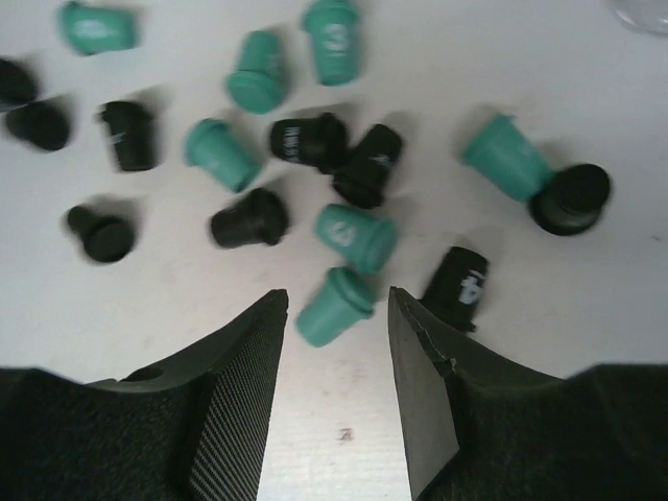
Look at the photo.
<question>how much deeper in the frame is the surface at (39,339) than the surface at (568,181)
Reply in plain English.</question>
<answer>My estimate is 119 mm.</answer>
